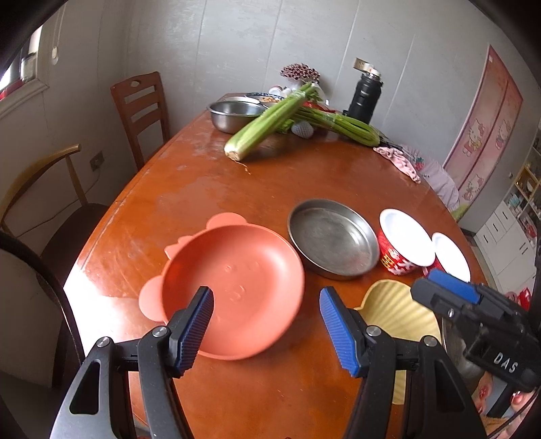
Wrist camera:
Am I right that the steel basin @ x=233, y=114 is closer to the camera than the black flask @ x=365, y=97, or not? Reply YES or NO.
YES
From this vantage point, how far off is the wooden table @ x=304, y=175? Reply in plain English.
That's 40.2 cm.
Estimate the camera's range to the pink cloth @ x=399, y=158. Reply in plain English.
It's roughly 57.2 cm from the lens.
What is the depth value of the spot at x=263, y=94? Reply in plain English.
Roughly 70.8 cm.
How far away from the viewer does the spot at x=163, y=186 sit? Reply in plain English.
31.1 cm from the camera.
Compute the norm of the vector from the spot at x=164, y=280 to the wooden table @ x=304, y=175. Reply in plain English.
They're about 32.8 cm apart.
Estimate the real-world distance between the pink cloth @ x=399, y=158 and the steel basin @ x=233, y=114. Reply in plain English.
That's roughly 55.1 cm.
